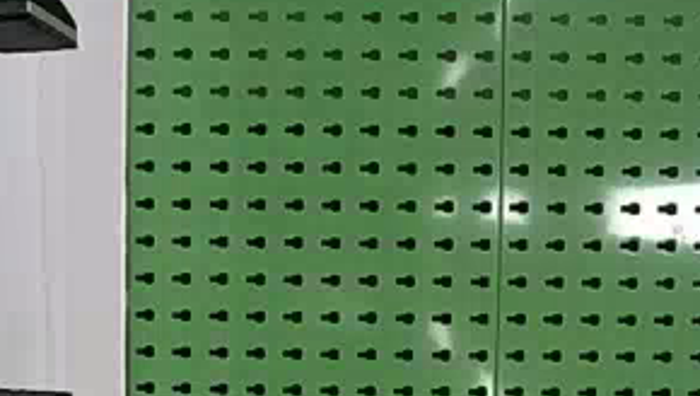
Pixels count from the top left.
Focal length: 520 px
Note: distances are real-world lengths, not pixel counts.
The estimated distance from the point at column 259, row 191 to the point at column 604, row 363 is 515 mm.
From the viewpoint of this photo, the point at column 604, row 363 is 709 mm away.
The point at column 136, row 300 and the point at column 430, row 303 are 395 mm apart.
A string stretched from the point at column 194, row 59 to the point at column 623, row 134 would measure 576 mm.
